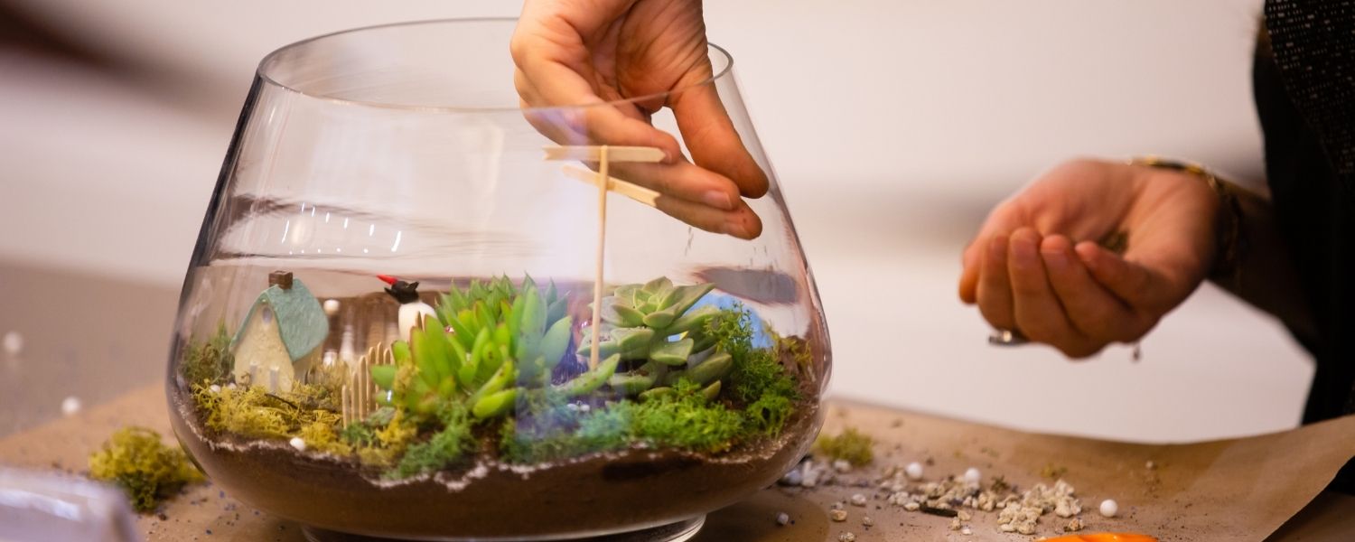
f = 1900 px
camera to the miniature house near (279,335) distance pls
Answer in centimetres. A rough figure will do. It's roughly 72 cm from the lens.
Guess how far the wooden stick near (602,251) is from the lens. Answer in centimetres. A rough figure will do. Estimated at 70 cm.
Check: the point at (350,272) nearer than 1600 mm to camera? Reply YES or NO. YES
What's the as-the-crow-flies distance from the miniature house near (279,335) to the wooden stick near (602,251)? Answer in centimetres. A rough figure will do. About 13 cm apart.
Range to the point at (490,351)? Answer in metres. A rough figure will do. Maybe 0.68 m.
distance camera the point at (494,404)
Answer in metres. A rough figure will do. Its depth is about 0.67 m.
